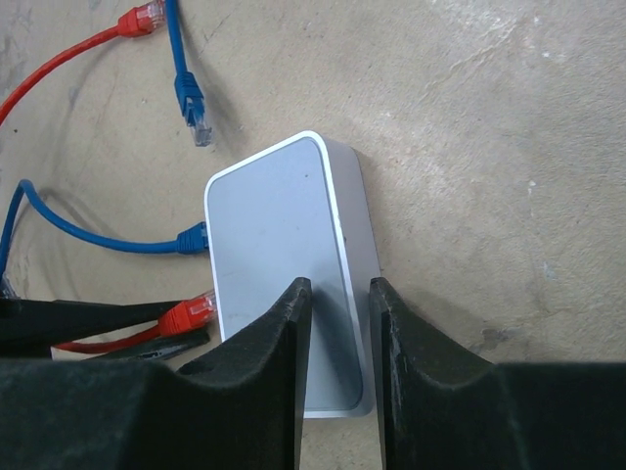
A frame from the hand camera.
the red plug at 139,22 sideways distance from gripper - 12.0 cm left.
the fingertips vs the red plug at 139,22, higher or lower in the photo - Lower.
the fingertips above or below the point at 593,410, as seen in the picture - Above.
